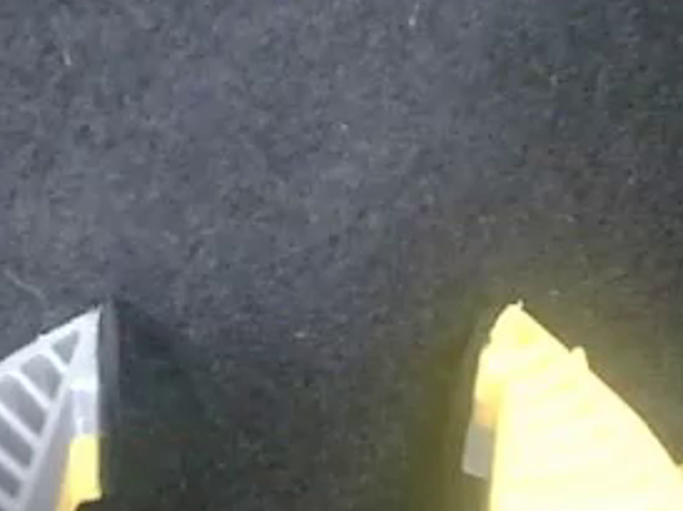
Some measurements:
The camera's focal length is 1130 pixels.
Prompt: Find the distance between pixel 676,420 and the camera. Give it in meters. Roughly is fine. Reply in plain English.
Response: The range from the camera to pixel 676,420 is 0.14m.

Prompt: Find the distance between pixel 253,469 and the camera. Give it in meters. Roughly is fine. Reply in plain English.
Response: The range from the camera to pixel 253,469 is 0.13m.

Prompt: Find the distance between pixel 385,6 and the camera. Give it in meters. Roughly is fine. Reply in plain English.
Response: The range from the camera to pixel 385,6 is 0.12m.

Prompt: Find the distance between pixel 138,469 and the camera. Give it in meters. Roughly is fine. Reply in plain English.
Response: The range from the camera to pixel 138,469 is 0.13m.

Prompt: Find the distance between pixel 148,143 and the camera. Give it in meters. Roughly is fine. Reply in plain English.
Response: The range from the camera to pixel 148,143 is 0.12m.

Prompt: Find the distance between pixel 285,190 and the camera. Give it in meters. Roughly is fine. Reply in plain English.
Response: The range from the camera to pixel 285,190 is 0.12m.

